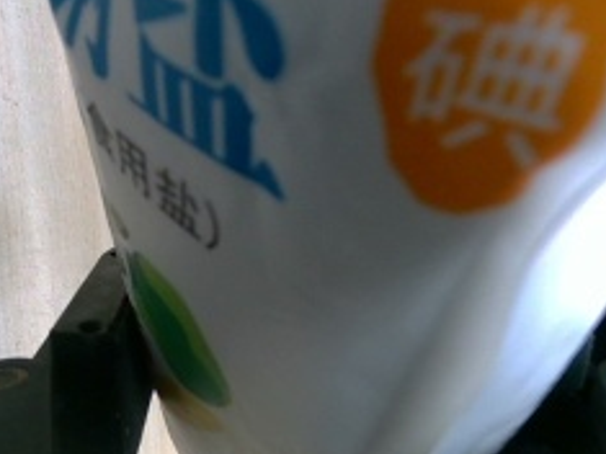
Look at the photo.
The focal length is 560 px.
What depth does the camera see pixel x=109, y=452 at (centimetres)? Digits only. 7.2
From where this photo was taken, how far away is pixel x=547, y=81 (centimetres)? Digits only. 3.9
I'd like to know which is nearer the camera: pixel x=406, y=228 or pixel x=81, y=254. pixel x=406, y=228
